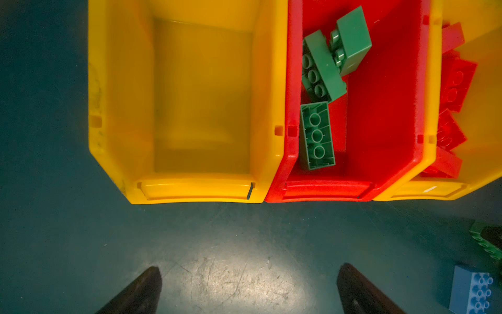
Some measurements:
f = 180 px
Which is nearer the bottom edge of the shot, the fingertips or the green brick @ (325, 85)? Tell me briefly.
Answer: The fingertips are nearer the bottom of the shot than the green brick @ (325, 85).
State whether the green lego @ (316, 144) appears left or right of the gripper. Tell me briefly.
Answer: Right, no doubt.
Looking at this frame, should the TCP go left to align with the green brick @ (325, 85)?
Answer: nope
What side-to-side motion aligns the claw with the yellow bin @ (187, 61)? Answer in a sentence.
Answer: I'd say 6.2 centimeters to the left.
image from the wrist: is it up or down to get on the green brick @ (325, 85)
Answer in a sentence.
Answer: Nudge it up.
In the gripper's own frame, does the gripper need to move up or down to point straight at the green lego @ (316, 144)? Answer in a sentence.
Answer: The gripper should go up.
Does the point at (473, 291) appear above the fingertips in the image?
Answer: Nope.
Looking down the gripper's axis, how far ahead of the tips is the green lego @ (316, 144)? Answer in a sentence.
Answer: The green lego @ (316, 144) is 11.6 centimeters ahead.
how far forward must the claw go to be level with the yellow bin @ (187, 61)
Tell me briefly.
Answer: Around 15.0 centimeters to go.
